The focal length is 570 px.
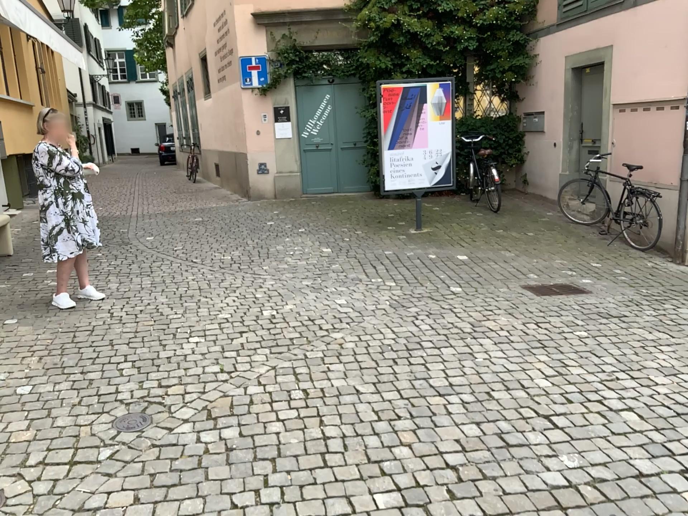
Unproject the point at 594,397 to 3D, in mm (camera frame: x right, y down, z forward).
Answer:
(1406, 767, 3160)

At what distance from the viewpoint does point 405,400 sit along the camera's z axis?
3125mm

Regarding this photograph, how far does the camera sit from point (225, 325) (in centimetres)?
433

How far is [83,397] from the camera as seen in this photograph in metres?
3.15

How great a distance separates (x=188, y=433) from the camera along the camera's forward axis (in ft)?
9.18

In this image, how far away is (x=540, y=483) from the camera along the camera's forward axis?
239cm

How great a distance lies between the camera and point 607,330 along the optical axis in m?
4.24

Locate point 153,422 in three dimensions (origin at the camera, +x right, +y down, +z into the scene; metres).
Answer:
(-0.93, 0.83, 2.90)

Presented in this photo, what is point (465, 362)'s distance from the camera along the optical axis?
11.9 ft

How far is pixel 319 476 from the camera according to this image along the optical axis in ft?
8.00

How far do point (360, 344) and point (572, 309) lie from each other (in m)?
1.94

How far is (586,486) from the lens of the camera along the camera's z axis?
2381 mm

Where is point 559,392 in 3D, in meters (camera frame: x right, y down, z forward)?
(1.24, 0.75, 3.21)

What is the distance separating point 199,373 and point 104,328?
1.17m

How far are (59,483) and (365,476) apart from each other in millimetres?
1276

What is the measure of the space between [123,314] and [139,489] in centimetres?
242

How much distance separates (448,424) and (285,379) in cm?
103
